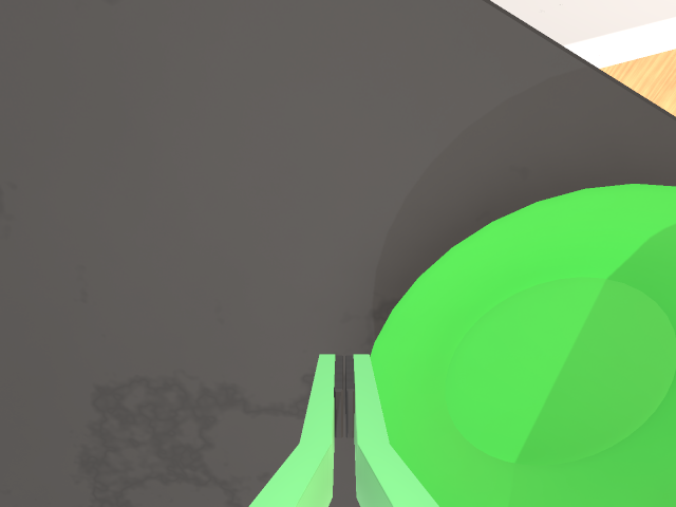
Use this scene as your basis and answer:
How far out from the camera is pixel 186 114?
12.3cm

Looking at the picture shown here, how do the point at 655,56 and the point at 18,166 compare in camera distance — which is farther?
the point at 655,56

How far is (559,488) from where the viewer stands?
6.67 inches

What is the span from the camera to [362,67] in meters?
0.118

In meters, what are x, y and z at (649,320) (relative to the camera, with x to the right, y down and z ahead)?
(0.130, 0.028, 0.144)

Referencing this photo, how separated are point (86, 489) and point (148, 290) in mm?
129

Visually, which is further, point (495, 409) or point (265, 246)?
point (495, 409)

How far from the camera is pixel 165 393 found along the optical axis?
0.163m

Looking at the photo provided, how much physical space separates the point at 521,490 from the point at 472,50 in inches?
7.81

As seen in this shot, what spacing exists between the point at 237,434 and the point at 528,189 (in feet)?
0.567

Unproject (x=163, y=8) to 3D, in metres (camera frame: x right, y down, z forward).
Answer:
(-0.057, -0.080, 0.113)

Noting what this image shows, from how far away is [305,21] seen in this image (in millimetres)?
114

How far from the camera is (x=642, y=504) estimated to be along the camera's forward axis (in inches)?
6.46

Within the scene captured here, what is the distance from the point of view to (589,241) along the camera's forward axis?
0.412ft

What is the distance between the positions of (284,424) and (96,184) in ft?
0.440

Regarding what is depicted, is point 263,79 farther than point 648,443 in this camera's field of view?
No

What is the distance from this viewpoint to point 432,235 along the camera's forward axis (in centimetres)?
13.7
